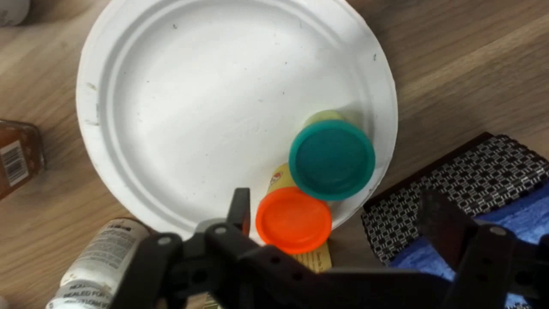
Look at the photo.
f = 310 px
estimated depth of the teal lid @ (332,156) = 187 mm
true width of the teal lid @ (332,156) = 49 mm
